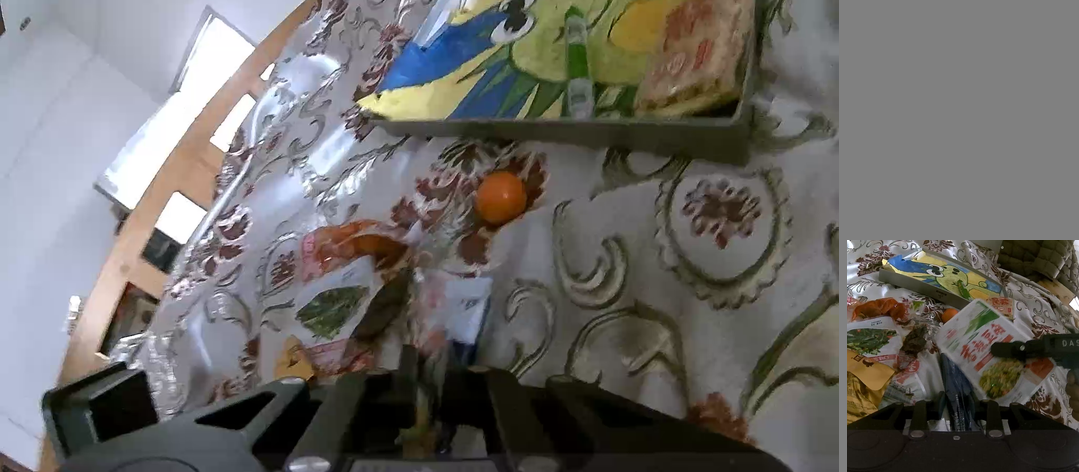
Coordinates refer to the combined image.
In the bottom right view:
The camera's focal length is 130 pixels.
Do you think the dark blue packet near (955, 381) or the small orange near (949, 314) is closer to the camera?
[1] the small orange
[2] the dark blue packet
[2] the dark blue packet
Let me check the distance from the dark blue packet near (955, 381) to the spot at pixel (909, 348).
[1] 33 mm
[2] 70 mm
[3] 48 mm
[2] 70 mm
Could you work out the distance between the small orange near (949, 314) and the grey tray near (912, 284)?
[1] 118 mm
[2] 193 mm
[1] 118 mm
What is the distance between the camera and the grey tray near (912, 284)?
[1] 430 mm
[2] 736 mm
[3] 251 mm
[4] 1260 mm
[3] 251 mm
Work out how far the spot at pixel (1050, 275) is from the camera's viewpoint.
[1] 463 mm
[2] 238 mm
[1] 463 mm
